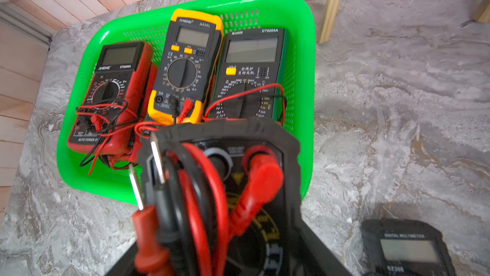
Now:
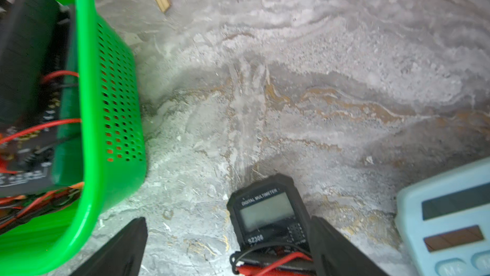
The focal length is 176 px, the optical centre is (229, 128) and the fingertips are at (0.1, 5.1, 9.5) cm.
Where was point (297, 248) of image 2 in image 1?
out of view
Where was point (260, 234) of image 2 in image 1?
[401, 266]
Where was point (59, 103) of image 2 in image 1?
[270, 107]
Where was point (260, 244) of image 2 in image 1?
[403, 275]
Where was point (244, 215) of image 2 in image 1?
[384, 245]
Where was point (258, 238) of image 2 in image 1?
[398, 269]
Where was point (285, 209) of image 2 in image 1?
[430, 255]
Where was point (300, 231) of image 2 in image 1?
out of view
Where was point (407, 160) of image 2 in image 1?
out of view
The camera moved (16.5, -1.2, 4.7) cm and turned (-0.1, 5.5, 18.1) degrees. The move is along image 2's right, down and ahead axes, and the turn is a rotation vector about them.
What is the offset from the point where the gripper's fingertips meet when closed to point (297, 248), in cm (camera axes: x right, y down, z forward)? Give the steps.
In image 1: out of view, so can't triangulate
Depth: about 13.9 cm
Right of the camera: about 5.4 cm
Down from the camera: about 8.9 cm
From the fingertips = (right, down, depth) - fingertips = (5.4, 8.9, 13.9) - (0.1, 5.1, 9.5) = (5.3, 3.8, 4.4) cm
Between the fingers? no
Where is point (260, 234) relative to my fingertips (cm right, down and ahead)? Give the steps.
In image 1: (401, 266)
Lens distortion: small
Without the rotation = (401, 266) rotated by (0.1, -5.5, -18.1) degrees = (401, 201)
Shift in x = 401 - 260 = 141 px
Pixels from centre = 401 - 229 = 172 px
Depth = (focal length * move right - pixels from centre * move ahead) / shift = (176 * 16.5 - 172 * 4.7) / 141 = (2904 - 808.4) / 141 = 2095.6 / 141 = 14.9 cm
Right of the camera: about 2.6 cm
Down from the camera: about 8.5 cm
From the fingertips = (right, down, depth) - fingertips = (2.6, 8.5, 14.9) - (0.1, 5.1, 9.5) = (2.5, 3.4, 5.4) cm
Between the fingers? no
